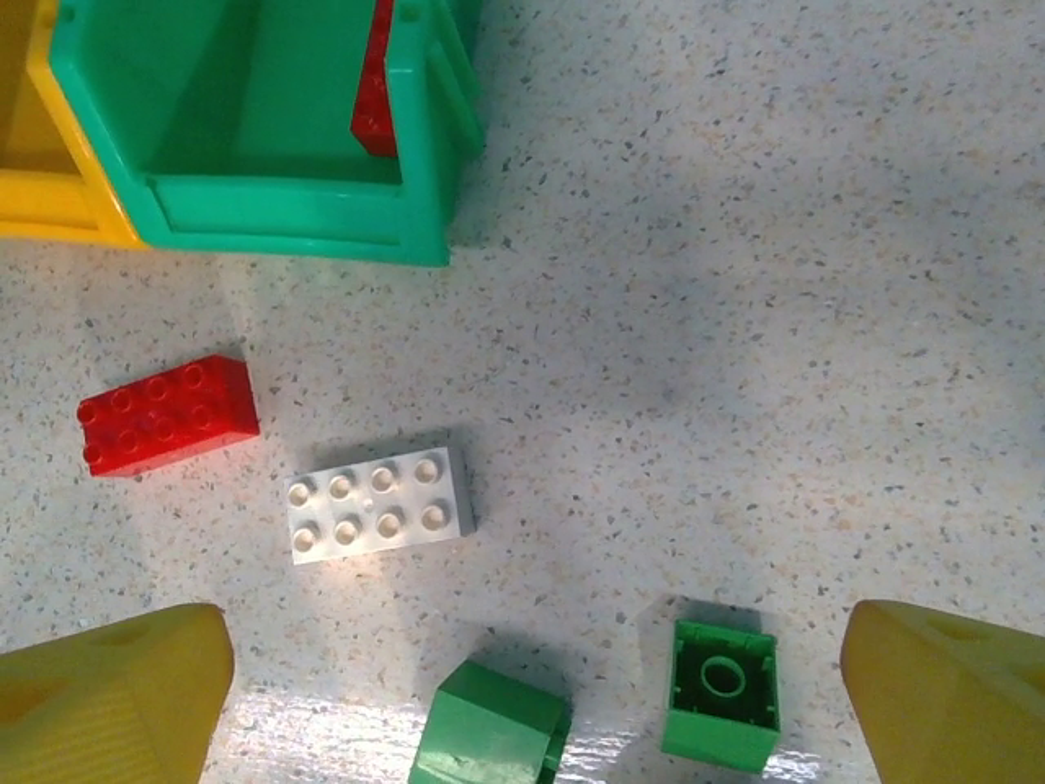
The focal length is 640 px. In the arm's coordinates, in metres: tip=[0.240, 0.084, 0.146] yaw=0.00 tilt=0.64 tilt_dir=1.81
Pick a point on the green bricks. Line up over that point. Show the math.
Green bricks: at (722, 693)
Spot straight below the gripper: (602, 557)
Error right in the image ≈ 0.037 m
Error up in the image ≈ -0.040 m
Image right, in the arm's axes = (cos(yaw), sin(yaw)) = (cos(0.00), sin(0.00)) = (1.000, 0.000)
Image up, in the arm's axes = (-sin(yaw), cos(yaw)) = (0.000, 1.000)
Move = error right × image right + error up × image up = 0.037 × (1.000, 0.000) + (-0.040) × (0.000, 1.000) = (0.037, -0.040) m
New position = tip + move = (0.240, 0.084) + (0.037, -0.040) = (0.277, 0.044) m
Distance to move = √(0.037² + (-0.040)²) = 0.054 m
Lined up before the move (within 0.02 m)? 0.054 ≥ 0.02, so no
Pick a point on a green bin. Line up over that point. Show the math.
Green bin: at (296, 245)
Spot straight below the gripper: (602, 557)
Error right in the image ≈ -0.103 m
Error up in the image ≈ 0.111 m
Image right, in the arm's axes = (cos(yaw), sin(yaw)) = (cos(0.00), sin(0.00)) = (1.000, 0.000)
Image up, in the arm's axes = (-sin(yaw), cos(yaw)) = (0.000, 1.000)
Move = error right × image right + error up × image up = -0.103 × (1.000, 0.000) + 0.111 × (0.000, 1.000) = (-0.103, 0.111) m
New position = tip + move = (0.240, 0.084) + (-0.103, 0.111) = (0.137, 0.195) m
Distance to move = √((-0.103)² + 0.111²) = 0.151 m
Lined up before the move (within 0.02 m)? 0.151 ≥ 0.02, so no
